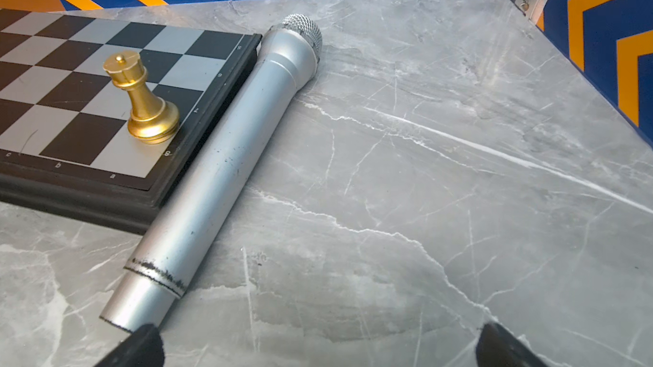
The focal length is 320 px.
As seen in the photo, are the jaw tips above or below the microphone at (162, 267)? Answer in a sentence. The jaw tips appear below the microphone at (162, 267) in the photo.
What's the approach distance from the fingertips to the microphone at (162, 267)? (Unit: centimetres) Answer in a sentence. Depth-wise, along the approach, the microphone at (162, 267) lies in front of the fingers by 5.2 centimetres.
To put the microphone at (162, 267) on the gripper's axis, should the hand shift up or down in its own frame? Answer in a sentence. For pointing at the microphone at (162, 267), the required vertical shift in the gripper's own frame is down.
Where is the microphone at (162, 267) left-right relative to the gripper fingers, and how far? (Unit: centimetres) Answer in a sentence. The lateral offset of the microphone at (162, 267) from the gripper fingertips is 7.2 centimetres left.
